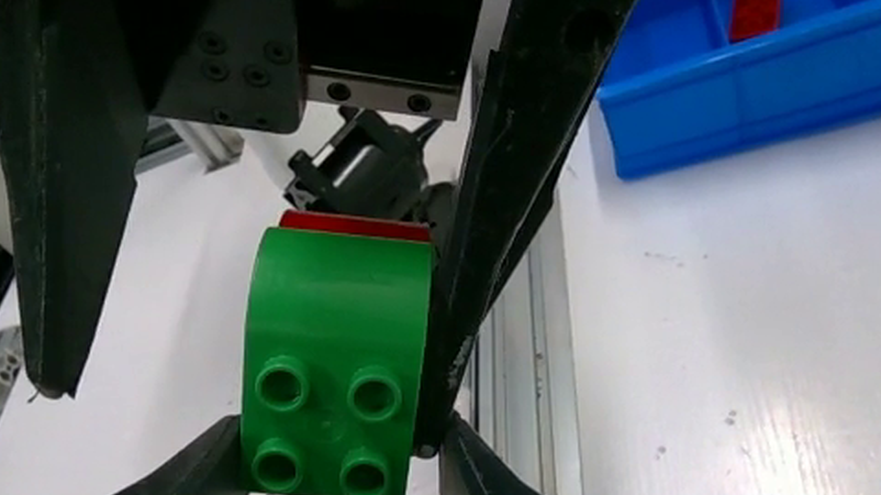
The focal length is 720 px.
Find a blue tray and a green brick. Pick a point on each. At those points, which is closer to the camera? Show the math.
Blue tray: at (854, 52), depth ~ 42.3 cm
Green brick: at (336, 329), depth ~ 12.7 cm
Depths: 12.7 < 42.3
Closer to the camera: green brick
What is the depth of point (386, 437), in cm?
13.1
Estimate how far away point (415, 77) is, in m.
0.167
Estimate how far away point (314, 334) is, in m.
0.127
